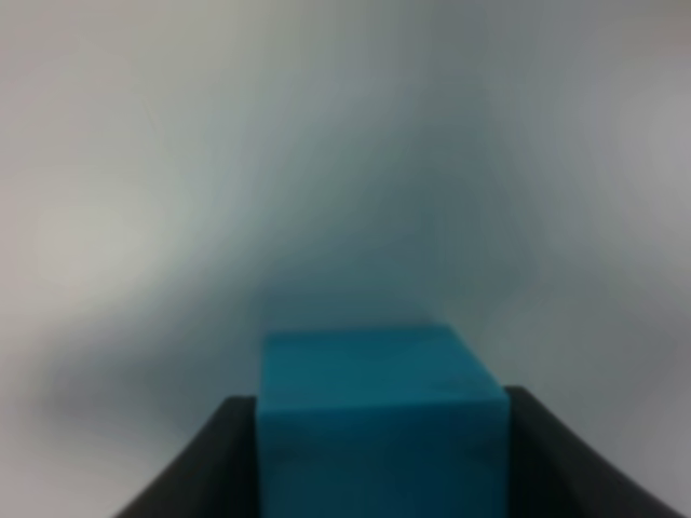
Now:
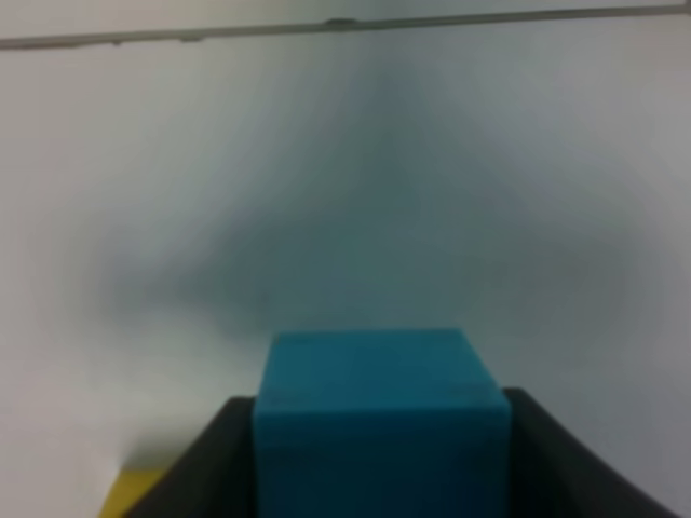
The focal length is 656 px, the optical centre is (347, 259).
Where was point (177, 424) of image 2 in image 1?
out of view
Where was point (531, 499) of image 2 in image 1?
on the gripper
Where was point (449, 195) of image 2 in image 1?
out of view
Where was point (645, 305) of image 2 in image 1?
out of view
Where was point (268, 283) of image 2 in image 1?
out of view
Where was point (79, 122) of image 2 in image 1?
out of view
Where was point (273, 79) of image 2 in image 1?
out of view
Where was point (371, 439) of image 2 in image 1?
moved
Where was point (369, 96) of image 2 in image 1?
out of view
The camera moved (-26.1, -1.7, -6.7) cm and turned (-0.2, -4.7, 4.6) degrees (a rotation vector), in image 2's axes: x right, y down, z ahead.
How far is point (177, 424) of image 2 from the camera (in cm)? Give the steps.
Same point in image 1: out of view, so can't triangulate
Depth by eye ≈ 17.8 cm
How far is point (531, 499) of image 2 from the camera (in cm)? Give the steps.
Same point in image 1: it moves with the camera, so can't triangulate
Depth by eye ≈ 10.8 cm
